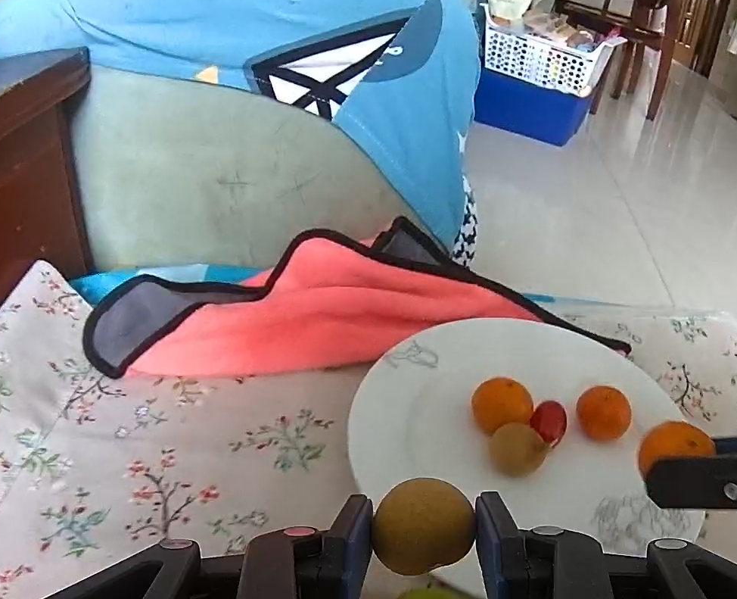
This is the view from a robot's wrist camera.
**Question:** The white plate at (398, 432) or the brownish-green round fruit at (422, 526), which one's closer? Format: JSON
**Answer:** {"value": "brownish-green round fruit"}

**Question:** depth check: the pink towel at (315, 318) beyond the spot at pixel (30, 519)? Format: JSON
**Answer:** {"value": true}

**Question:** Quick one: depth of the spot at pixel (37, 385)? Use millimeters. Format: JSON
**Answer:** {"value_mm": 310}

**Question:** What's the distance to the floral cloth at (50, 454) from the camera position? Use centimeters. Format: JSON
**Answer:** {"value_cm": 28.2}

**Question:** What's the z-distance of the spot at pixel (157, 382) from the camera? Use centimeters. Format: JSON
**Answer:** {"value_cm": 33.4}

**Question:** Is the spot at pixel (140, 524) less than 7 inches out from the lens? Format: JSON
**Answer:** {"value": false}

